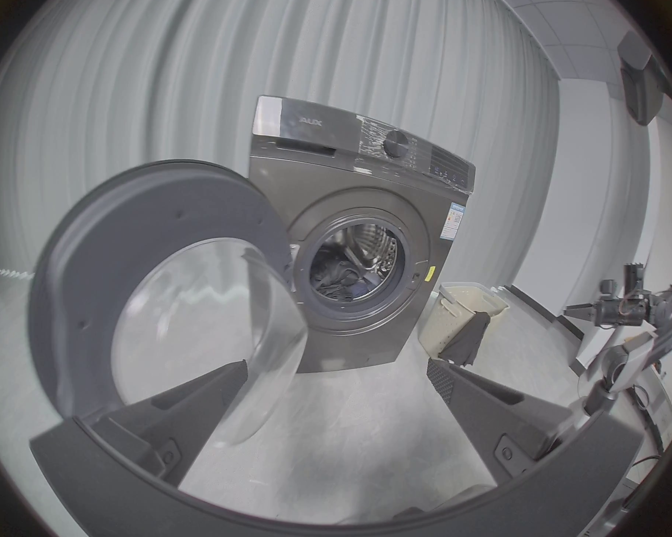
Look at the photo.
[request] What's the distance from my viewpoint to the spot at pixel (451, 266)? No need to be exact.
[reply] 56 in.
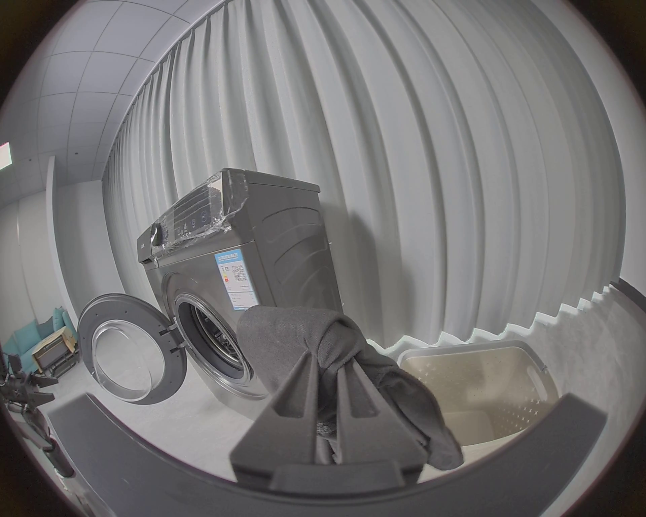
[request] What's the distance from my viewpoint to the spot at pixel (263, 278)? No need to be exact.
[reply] 11 in.
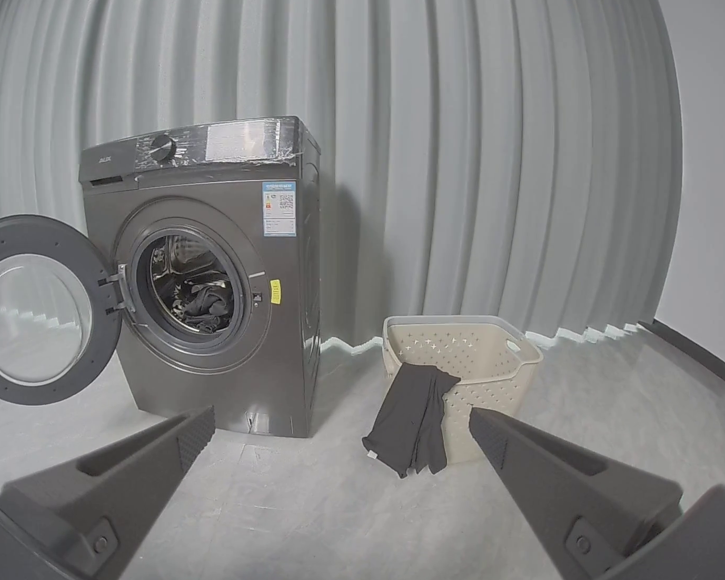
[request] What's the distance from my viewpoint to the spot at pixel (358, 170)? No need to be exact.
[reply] 39 in.
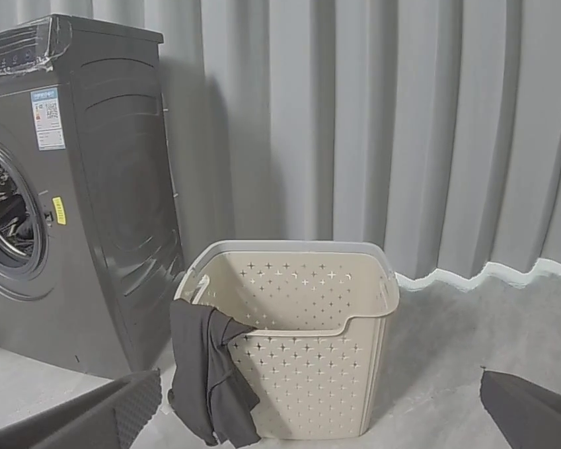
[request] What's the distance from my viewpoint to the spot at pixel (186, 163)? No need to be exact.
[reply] 44 in.
